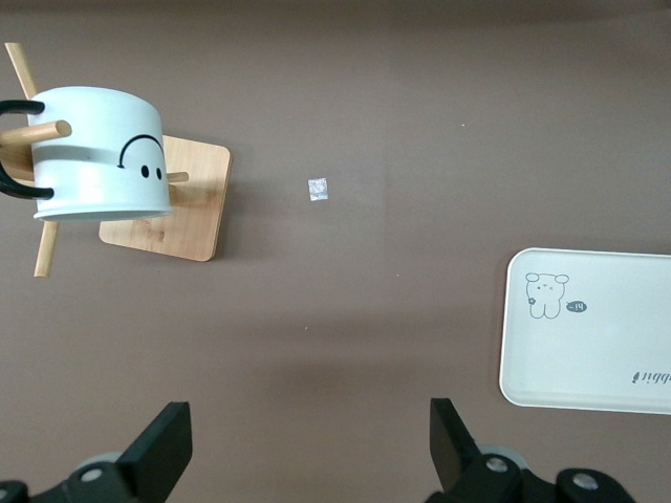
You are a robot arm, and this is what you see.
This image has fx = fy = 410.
- How far off is pixel 415,439 from whoever took this picture? Tell me briefly.
- It's 57.1 cm away.
- Can you tell me which is farther away, pixel 160,484 or pixel 510,61? Tell me briefly.
- Pixel 510,61 is the more distant one.
- Tell me how far it is between pixel 160,484 and pixel 122,288. Tell me briefly.
- Estimated: 51.0 cm.
- please estimate depth for pixel 363,287
Tell me briefly.
- The camera is 56.3 cm from pixel 363,287.
- Using depth, how far is pixel 510,61 from pixel 415,439? Tell me briefly.
- Roughly 53.8 cm.
- Range to pixel 507,138? Tell me briefly.
- About 55.0 cm from the camera.
